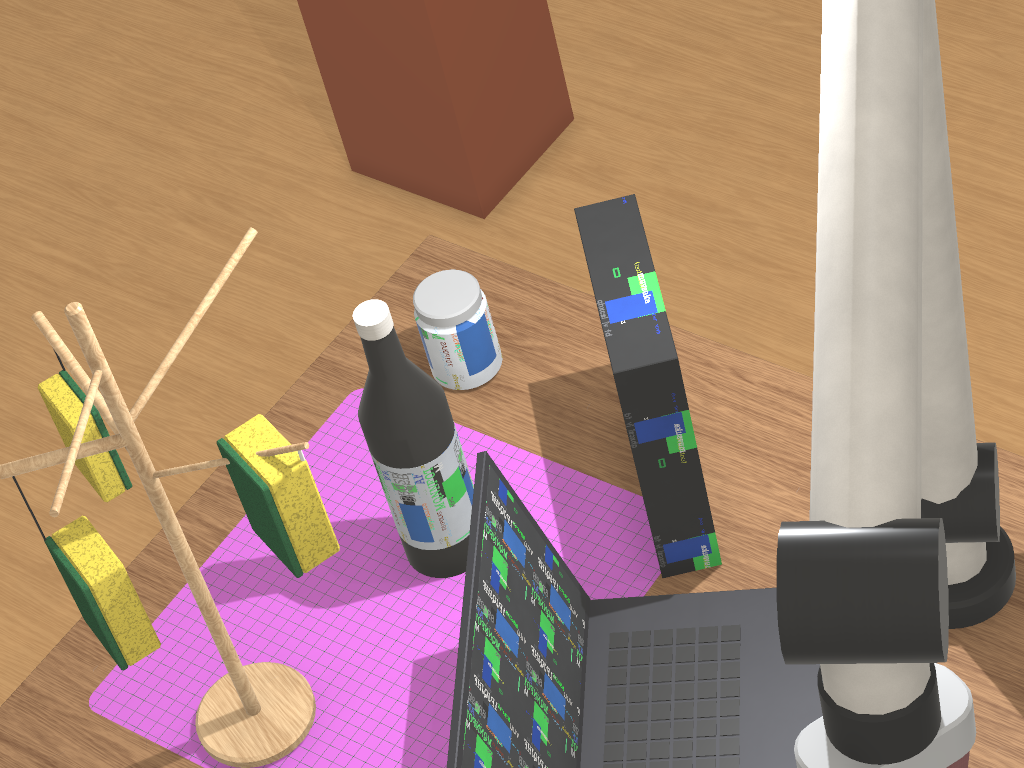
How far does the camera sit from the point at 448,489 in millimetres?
2241

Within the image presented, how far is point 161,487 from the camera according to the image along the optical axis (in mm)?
2025

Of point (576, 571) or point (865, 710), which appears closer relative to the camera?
point (865, 710)

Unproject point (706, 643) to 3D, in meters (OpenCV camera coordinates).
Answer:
(0.163, 0.217, 2.198)

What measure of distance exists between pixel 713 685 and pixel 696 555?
0.133 m

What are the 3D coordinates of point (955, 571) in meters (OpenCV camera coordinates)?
(0.364, 0.154, 2.151)

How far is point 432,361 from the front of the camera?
2447mm

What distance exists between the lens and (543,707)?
2.096 metres

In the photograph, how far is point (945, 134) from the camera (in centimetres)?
183.1

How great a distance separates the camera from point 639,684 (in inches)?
85.94

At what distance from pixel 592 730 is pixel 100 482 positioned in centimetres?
45.1

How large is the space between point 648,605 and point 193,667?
0.406 meters

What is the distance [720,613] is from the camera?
2216 millimetres

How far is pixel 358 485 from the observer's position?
2.410m

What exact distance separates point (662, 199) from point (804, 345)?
37.5 cm

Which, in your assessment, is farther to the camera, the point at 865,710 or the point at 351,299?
the point at 351,299
